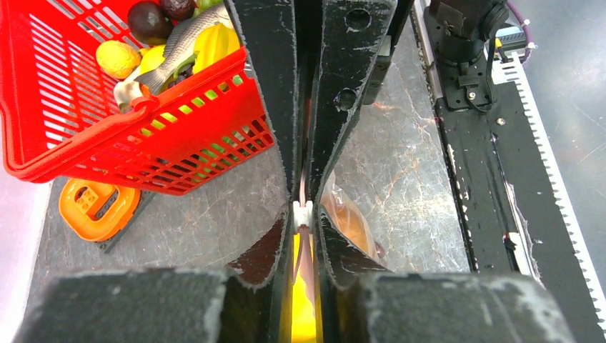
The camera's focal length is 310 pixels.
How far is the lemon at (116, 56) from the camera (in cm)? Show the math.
Physical span ≈ 5.6 cm
Edge pixels: (104, 70), (128, 45)
Apparent span = √((128 − 104)² + (70 − 45)²) = 35 px
Depth = focal length × physical span ÷ apparent span = 310 × 5.6 ÷ 35 = 49.6 cm
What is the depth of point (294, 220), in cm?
12.5
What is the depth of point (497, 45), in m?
0.476
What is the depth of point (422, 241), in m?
0.414
